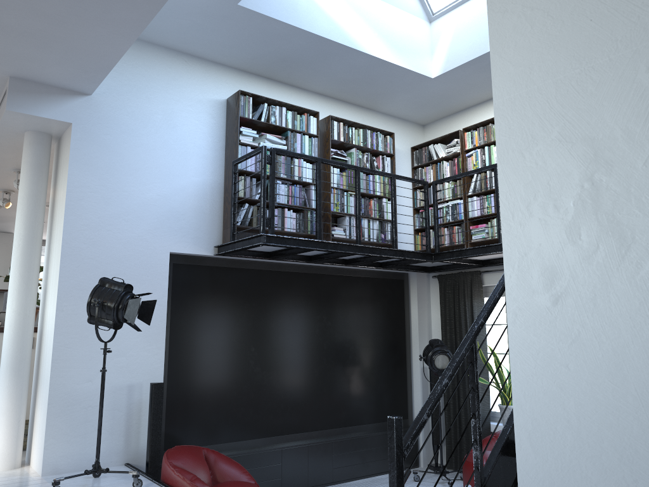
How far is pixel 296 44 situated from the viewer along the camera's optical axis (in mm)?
5715

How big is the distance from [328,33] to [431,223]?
9.43 ft

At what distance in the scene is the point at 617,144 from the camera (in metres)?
1.06

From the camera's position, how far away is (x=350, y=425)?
655 cm

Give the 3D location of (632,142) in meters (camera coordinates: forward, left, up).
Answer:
(1.04, -0.57, 0.14)

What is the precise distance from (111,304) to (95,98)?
208 cm

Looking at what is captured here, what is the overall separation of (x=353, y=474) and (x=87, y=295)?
358 centimetres

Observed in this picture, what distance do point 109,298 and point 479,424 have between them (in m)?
3.06

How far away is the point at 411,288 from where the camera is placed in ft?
24.5

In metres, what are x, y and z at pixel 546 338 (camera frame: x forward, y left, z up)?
(1.13, -0.45, -0.24)

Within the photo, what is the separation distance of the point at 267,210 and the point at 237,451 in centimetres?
246

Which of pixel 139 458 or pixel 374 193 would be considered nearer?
pixel 139 458

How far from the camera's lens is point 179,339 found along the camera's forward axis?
5.50 meters

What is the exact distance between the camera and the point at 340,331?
6.68 meters

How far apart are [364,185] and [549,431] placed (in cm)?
571

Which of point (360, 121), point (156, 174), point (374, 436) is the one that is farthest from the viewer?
point (360, 121)

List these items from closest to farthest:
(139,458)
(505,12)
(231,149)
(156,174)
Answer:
(505,12)
(139,458)
(156,174)
(231,149)

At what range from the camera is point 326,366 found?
6480 millimetres

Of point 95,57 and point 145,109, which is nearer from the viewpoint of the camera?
point 95,57

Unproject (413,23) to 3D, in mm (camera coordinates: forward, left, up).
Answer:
(6434, -1020, 2258)

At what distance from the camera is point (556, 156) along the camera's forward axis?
3.80 ft

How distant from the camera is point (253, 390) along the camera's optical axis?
19.3ft
